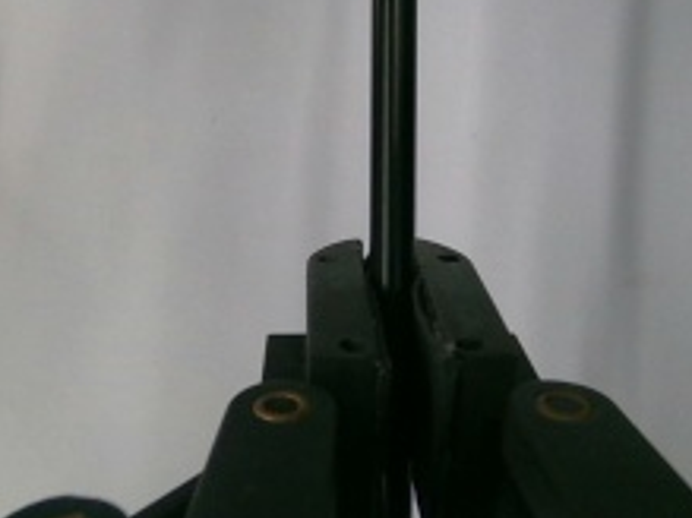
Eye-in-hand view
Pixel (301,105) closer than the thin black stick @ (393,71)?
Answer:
no
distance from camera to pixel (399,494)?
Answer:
It's about 8.7 cm away.
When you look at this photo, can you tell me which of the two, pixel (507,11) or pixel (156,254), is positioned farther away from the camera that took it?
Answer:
Pixel (156,254).
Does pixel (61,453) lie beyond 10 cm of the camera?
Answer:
yes
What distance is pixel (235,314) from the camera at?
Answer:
19.4 cm from the camera.
